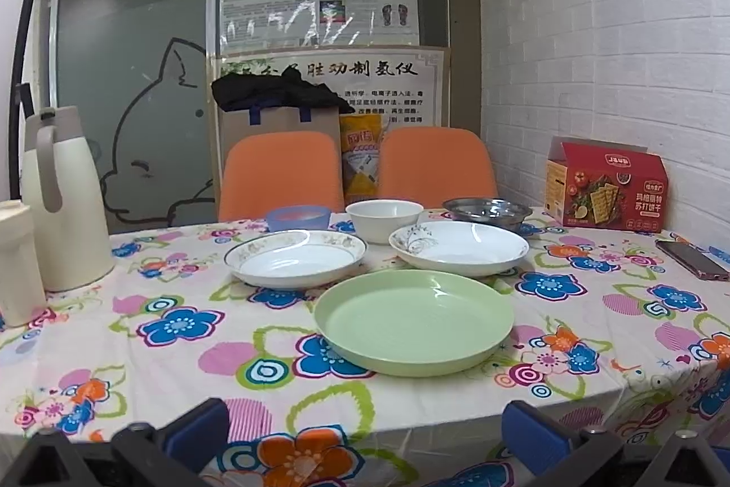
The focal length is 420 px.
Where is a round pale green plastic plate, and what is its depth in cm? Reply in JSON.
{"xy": [392, 321], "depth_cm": 40.2}
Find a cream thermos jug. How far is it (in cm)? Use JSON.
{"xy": [61, 184], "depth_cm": 43.3}
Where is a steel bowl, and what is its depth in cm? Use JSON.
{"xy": [512, 214], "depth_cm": 64.9}
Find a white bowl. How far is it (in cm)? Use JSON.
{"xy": [458, 248], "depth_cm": 58.3}
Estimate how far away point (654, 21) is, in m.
0.58
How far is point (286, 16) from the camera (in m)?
1.35
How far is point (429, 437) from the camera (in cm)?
27.4
